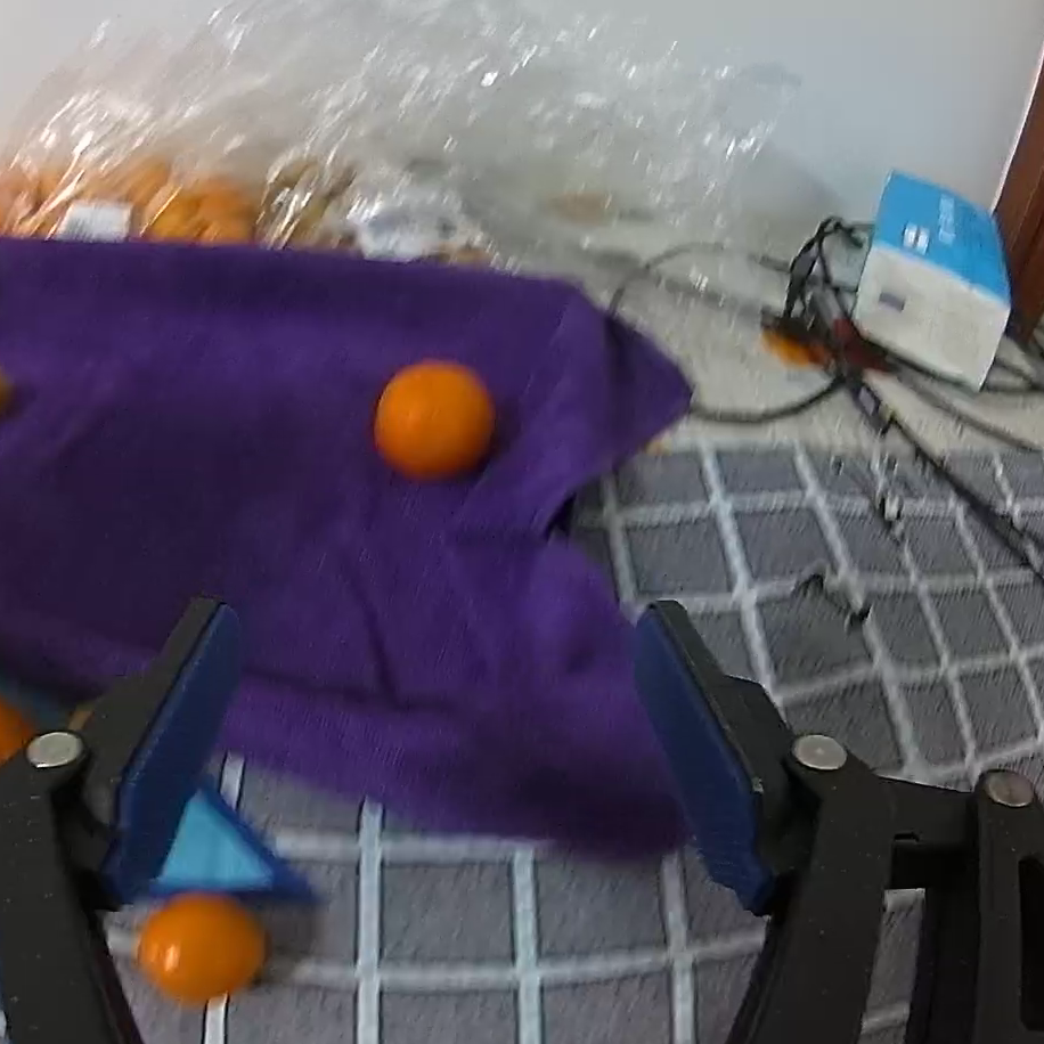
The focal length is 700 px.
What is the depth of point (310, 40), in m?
0.349
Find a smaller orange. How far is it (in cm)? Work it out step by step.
Pixel: (432, 427)
Opposite edges: (375, 421), (495, 421)
Apparent span = 495 - 375 = 120 px
Actual span ~ 4.2 cm
Distance from the camera = focal length * actual span / apparent span = 700 * 4.2 / 120 = 24.5 cm
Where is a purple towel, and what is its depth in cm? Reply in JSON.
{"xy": [438, 653], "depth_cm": 21.1}
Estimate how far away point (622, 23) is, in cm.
35.9
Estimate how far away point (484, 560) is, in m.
0.230
